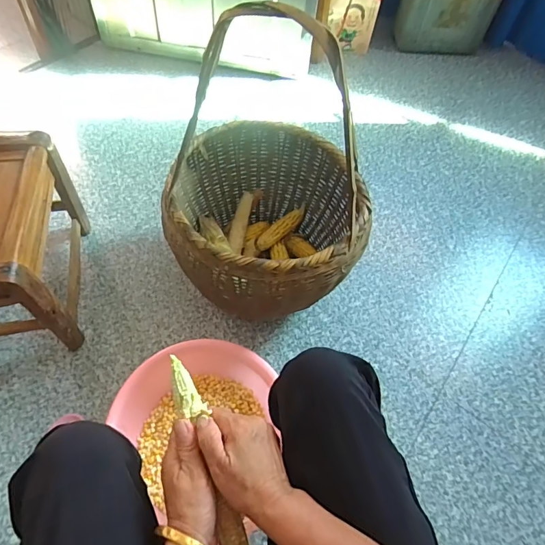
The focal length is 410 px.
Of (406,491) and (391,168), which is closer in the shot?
(406,491)

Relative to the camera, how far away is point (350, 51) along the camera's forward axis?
157.9 cm

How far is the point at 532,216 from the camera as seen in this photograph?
1.21m

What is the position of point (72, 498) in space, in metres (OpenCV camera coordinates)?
(-0.172, 0.192, 0.361)

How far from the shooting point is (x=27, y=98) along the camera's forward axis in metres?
1.36

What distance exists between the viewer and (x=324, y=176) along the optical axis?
0.94 meters

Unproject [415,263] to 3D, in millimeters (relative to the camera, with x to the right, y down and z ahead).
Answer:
(371, -26, 1085)

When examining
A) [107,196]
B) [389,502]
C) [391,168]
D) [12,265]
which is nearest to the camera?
[389,502]

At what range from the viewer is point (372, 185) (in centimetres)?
122.3

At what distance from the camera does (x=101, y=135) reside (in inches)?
49.42

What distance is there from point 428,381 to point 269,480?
0.63 metres

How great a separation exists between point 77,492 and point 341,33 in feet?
5.44

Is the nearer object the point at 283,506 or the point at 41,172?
the point at 283,506

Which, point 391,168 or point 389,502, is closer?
point 389,502

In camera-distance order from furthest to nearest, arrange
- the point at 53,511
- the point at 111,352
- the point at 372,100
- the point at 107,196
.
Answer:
the point at 372,100 > the point at 107,196 > the point at 111,352 > the point at 53,511

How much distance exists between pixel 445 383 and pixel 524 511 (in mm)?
246

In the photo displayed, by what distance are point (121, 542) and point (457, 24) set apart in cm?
182.2

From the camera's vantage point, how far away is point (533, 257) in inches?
44.79

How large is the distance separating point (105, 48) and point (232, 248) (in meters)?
1.12

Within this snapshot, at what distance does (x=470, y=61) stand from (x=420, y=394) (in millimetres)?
1385

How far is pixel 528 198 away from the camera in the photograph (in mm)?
1250

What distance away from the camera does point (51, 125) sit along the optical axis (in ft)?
4.33

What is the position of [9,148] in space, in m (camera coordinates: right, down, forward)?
(-0.514, -0.243, 0.764)
